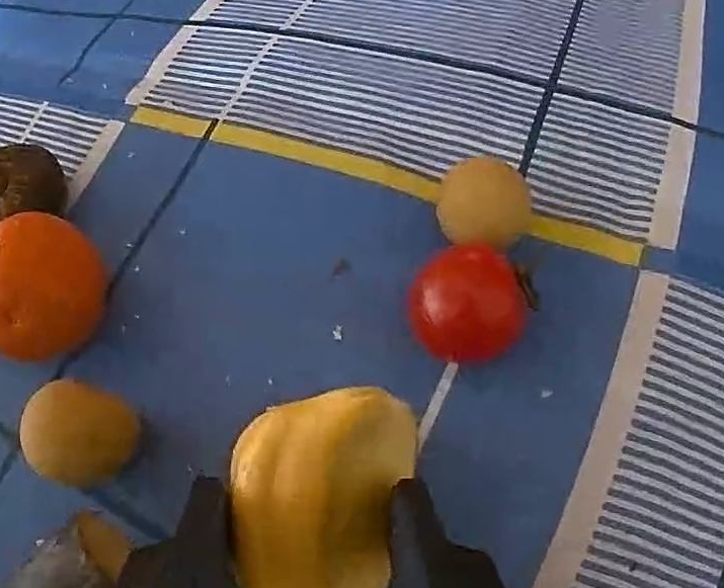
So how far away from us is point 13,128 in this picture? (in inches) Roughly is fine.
8 inches
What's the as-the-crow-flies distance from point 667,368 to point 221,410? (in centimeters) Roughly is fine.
11 centimeters
